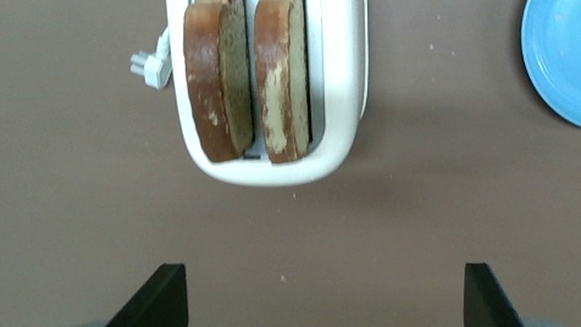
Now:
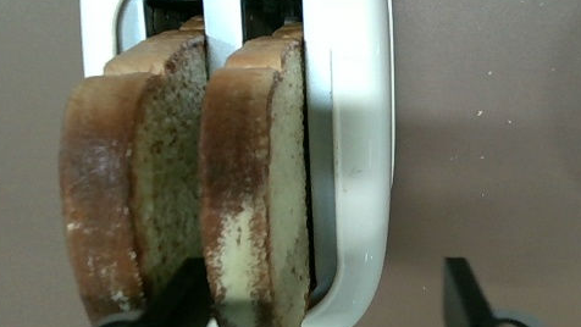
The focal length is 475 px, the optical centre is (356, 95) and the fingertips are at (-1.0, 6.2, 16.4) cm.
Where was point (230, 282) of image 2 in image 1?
[270, 105]
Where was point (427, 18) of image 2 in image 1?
out of view
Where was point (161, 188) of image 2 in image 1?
[228, 66]
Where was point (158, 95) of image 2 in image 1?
[226, 15]
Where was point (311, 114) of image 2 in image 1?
[309, 34]
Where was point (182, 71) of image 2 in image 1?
[233, 4]
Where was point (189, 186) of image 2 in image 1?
[239, 70]
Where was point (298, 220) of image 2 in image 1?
[302, 92]
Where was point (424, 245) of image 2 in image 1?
[389, 148]
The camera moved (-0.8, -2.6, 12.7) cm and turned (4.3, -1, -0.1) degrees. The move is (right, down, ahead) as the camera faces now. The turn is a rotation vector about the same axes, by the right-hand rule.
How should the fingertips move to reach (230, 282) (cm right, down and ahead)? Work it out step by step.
Match in image 1: (270, 105)
Lens distortion: small
Corrected for the turn = (270, 105) rotated by (-4.3, 1, 0.1) degrees = (278, 141)
Disparity in y = 141 - 282 = -141 px
Pixels from centre = 141 - 95 = 46 px
Depth = (focal length * move down - pixels from centre * move ahead) / disparity = (475 * (-2.6) - 46 * 12.7) / (-141) = (-1235 - 584.2) / (-141) = -1819.2 / (-141) = 12.9 cm
Right of the camera = (x - centre x) * depth / focal length = (230 - 356) * 12.9 / 475 = -3.4 cm
Down from the camera = (y - centre y) * depth / focal length = (282 - 95) * 12.9 / 475 = 5.1 cm
Offset = (right, down, depth) - fingertips = (-3.4, 5.1, 12.9) - (-1.0, 6.2, 16.4) = (-2.4, -1.1, -3.5) cm
Would the fingertips close on that exact spot? maybe
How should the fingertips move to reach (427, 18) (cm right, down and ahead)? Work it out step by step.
Match in image 1: out of view, so can't triangulate
Estimated depth ~ 34.4 cm
Right of the camera = (x - centre x) * depth / focal length = (427 - 356) * 34.4 / 475 = 5.1 cm
Down from the camera = (y - centre y) * depth / focal length = (18 - 95) * 34.4 / 475 = -5.6 cm
Offset = (right, down, depth) - fingertips = (5.1, -5.6, 34.4) - (-1.0, 6.2, 16.4) = (6.1, -11.8, 18.0) cm
Would the fingertips close on that exact spot? no
